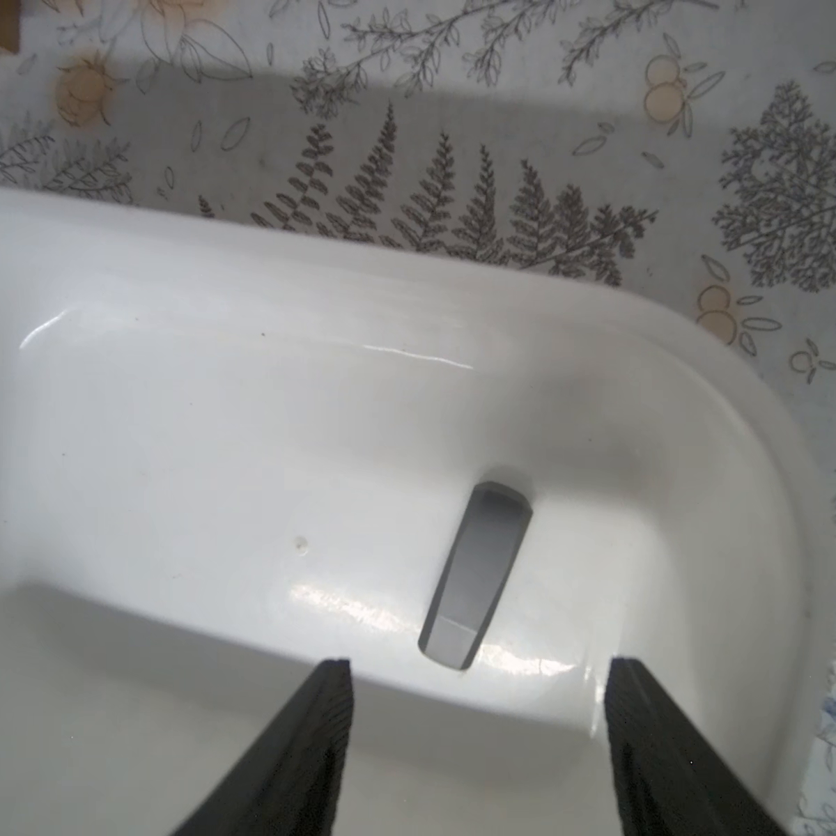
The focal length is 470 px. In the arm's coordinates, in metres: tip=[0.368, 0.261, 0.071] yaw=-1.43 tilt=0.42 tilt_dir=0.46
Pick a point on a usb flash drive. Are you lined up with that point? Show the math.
Usb flash drive: at (475, 575)
Where the gripper would land: (503, 586)
Error right in the picture: about -0.009 m
Error up in the picture: about 0.002 m
Picture right, in the arm's axes = (cos(yaw), sin(yaw)) = (cos(-1.43), sin(-1.43)) = (0.140, -0.990)
Picture up, in the arm's axes = (-sin(yaw), cos(yaw)) = (0.990, 0.140)
Move = error right * picture right + error up * picture up = -0.009 * (0.140, -0.990) + 0.002 * (0.990, 0.140) = (0.001, 0.009) m
New position = tip + move = (0.368, 0.261) + (0.001, 0.009) = (0.369, 0.270) m
Length of the move = sqrt(0.001^2 + 0.009^2) = 0.009 m
Lined up (within 0.02 m)? 0.009 < 0.02, so yes
